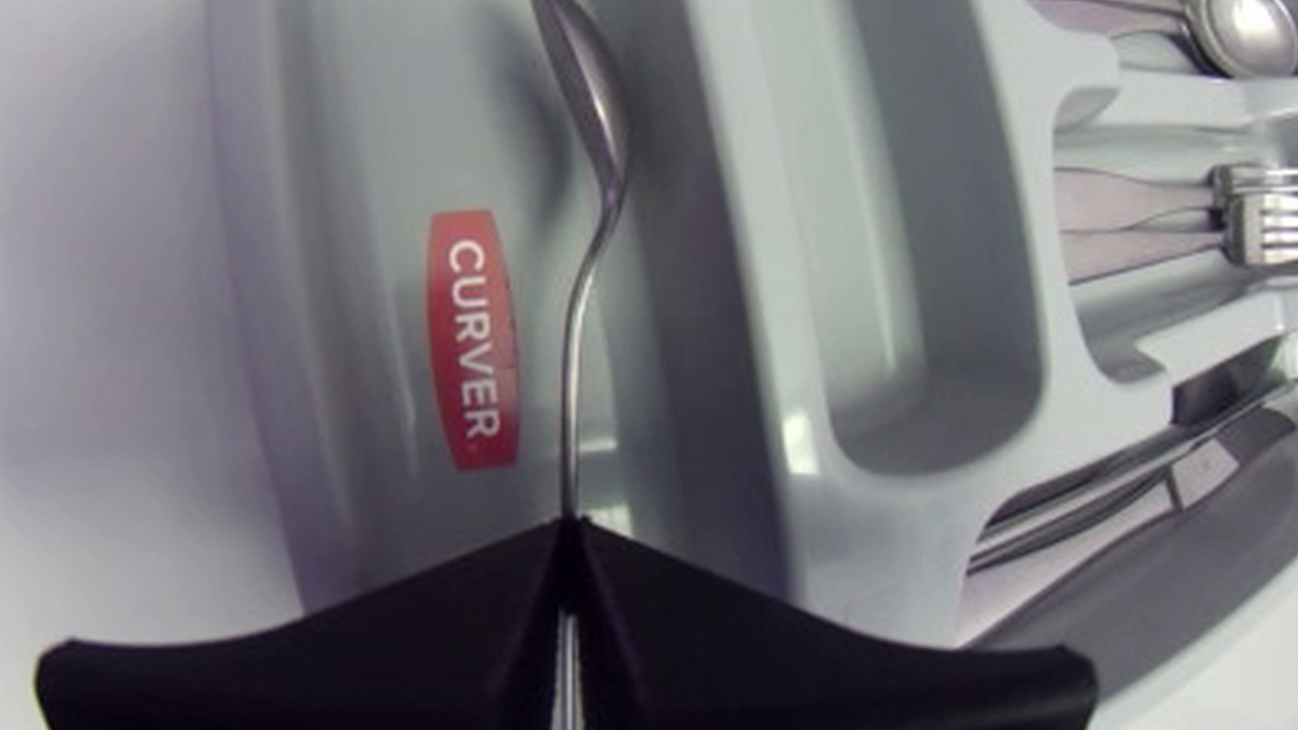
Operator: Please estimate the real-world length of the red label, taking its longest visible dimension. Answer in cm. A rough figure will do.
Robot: It's about 4 centimeters long.
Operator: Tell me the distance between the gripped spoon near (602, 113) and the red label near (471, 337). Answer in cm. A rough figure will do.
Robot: Just about 4 centimeters.
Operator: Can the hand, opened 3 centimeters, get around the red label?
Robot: yep
